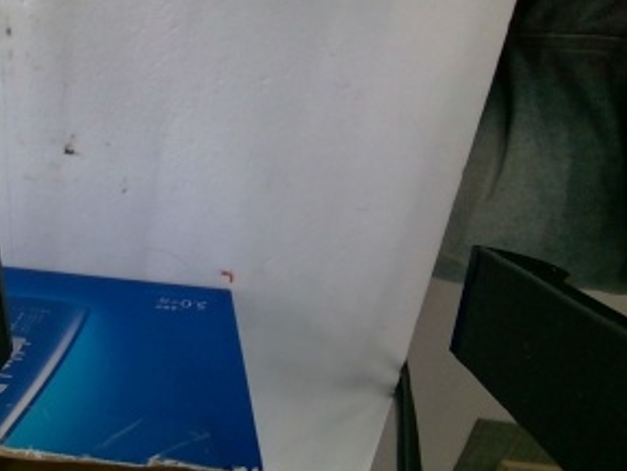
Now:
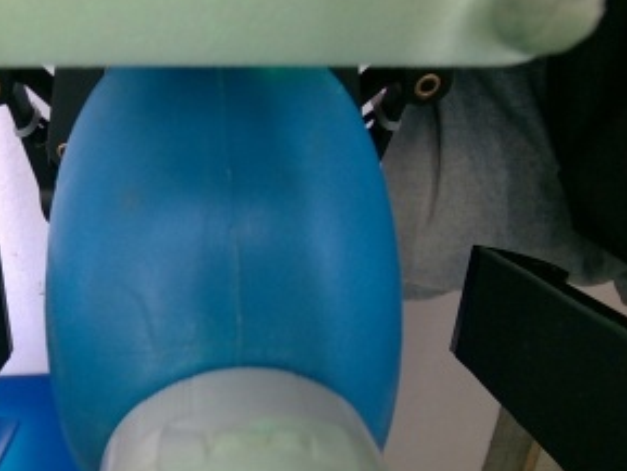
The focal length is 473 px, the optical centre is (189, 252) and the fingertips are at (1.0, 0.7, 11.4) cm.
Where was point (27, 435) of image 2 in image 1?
[98, 321]
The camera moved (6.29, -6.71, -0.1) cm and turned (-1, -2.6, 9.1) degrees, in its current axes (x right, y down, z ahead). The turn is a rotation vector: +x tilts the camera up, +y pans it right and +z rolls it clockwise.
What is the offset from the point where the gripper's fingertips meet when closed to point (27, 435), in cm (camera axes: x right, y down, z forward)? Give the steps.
In image 1: (98, 321)
Lens distortion: small
Without the rotation = (98, 321) rotated by (1, 2.6, -9.1) degrees = (131, 324)
Disparity in y = 324 - 435 = -111 px
Pixels from centre = 324 - 252 = 72 px
Depth = (focal length * move down - pixels from centre * move ahead) / disparity = (473 * (-6.71) - 72 * (-0.1)) / (-111) = (-3173.83 - (-7.2)) / (-111) = -3166.63 / (-111) = 28.5 cm
Right of the camera = (x - centre x) * depth / focal length = (27 - 189) * 28.5 / 473 = -9.8 cm
Down from the camera = (y - centre y) * depth / focal length = (435 - 252) * 28.5 / 473 = 11.0 cm
From the fingertips = (right, down, depth) - fingertips = (-9.8, 11.0, 28.5) - (1.0, 0.7, 11.4) = (-10.8, 10.3, 17.1) cm
Is that point where the fingertips would close? no
